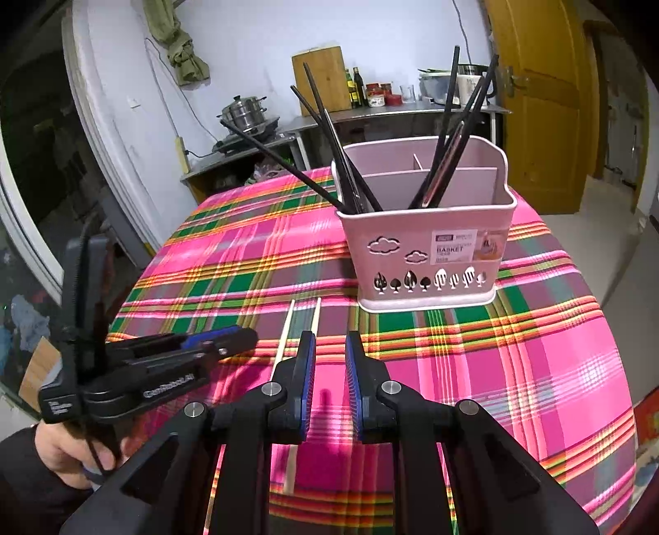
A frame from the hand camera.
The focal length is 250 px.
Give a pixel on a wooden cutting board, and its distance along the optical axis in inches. (319,76), 46.1in
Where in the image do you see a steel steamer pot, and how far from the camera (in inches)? (243,113), 44.8in
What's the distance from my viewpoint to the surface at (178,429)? The depth of the surface at (178,429) is 2.2in.
